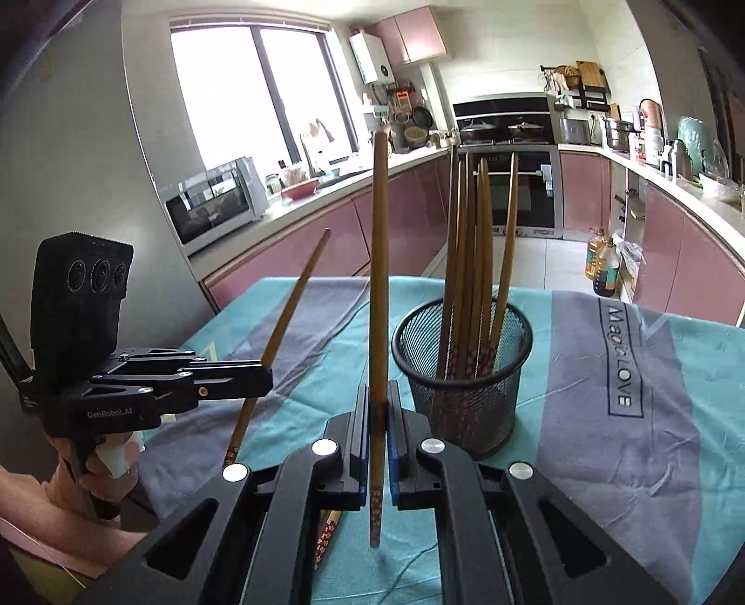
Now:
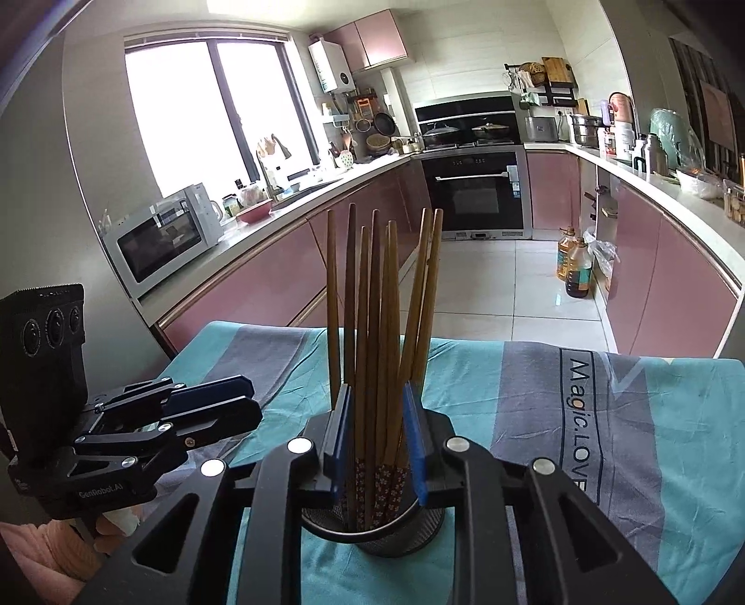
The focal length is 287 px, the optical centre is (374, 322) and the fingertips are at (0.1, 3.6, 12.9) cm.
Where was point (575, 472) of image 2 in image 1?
[621, 389]
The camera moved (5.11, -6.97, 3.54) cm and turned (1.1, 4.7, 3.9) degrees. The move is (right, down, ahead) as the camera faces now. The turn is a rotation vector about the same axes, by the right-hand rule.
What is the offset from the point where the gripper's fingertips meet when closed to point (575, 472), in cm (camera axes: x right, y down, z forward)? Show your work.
Match in image 1: (621, 389)
Lens distortion: too large to triangulate
Depth by eye ~ 16.3 cm
Right of the camera ~ 16.0 cm
Down from the camera ~ 11.9 cm
From the fingertips = (right, down, depth) - fingertips = (16.0, 11.9, 16.3) - (0.1, 3.6, 12.9) = (15.9, 8.3, 3.4) cm
Between the fingers? no
